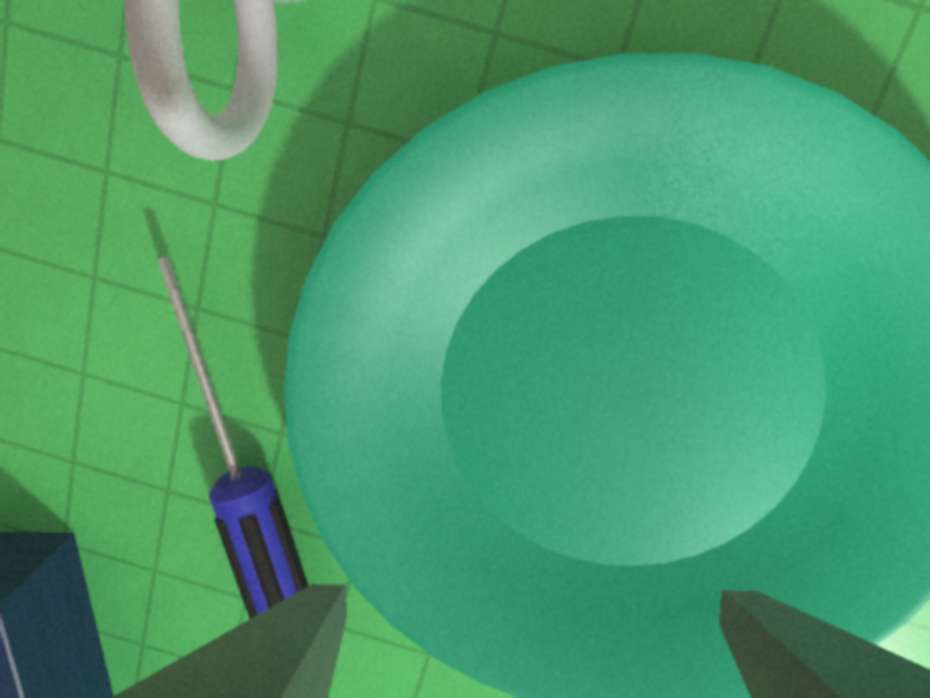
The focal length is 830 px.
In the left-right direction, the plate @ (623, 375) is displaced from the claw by 4 cm right.
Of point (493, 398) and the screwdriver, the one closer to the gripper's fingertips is point (493, 398).
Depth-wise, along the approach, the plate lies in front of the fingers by 13 cm.
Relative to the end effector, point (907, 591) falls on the right.
